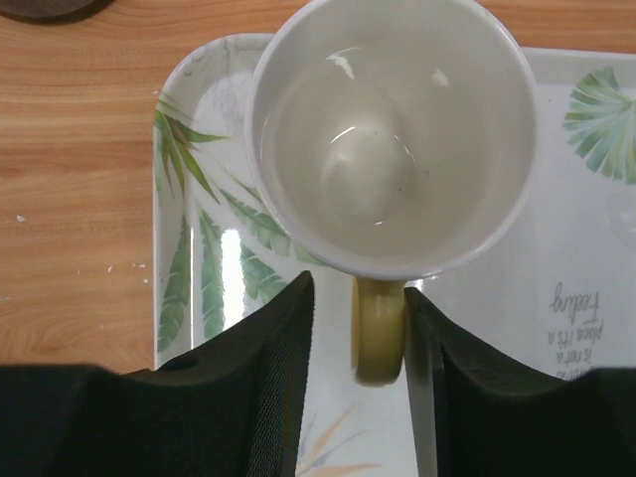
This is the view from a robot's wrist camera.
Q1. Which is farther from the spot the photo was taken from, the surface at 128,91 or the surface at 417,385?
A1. When the surface at 128,91 and the surface at 417,385 are compared by camera distance, the farther is the surface at 128,91.

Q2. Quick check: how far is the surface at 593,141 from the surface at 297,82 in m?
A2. The distance separating the surface at 593,141 and the surface at 297,82 is roughly 0.177 m.

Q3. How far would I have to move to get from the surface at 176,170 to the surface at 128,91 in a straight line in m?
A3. The estimated distance from the surface at 128,91 to the surface at 176,170 is 0.048 m.

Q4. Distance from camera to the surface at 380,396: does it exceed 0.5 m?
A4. no

